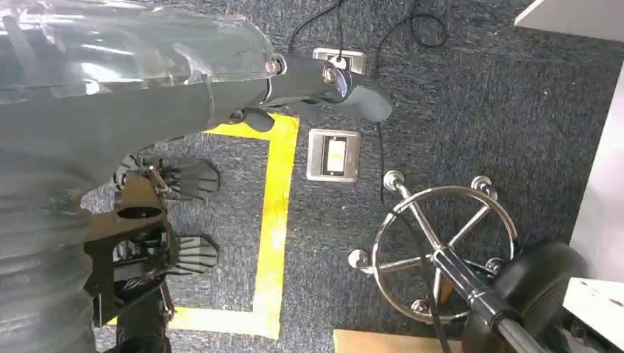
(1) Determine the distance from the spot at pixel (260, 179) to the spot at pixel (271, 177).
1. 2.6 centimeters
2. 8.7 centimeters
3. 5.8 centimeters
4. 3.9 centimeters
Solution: 1
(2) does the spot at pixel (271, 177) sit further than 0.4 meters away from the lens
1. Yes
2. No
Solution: 1
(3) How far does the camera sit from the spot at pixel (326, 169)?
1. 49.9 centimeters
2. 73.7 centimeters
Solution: 2
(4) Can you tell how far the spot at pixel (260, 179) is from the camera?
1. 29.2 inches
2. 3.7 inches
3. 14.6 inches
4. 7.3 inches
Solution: 1
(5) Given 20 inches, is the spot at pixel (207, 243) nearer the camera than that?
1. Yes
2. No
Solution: 2
